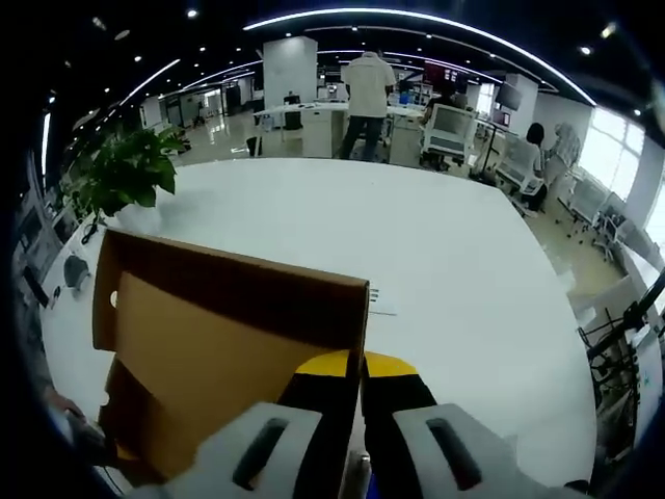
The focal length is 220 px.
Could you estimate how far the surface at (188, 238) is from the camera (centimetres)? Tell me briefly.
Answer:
Looks like 43.1cm.
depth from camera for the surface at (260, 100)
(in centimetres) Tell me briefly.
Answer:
Somewhere near 435.6cm.
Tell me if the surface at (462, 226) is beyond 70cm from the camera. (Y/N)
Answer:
N
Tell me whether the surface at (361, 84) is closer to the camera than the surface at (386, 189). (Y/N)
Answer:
N
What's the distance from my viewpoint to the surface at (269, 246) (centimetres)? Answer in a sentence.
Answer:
The surface at (269, 246) sits about 42.0cm away.
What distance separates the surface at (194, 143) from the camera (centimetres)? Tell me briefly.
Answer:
Close to 410.7cm.
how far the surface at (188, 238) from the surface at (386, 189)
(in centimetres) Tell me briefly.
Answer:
55.0cm
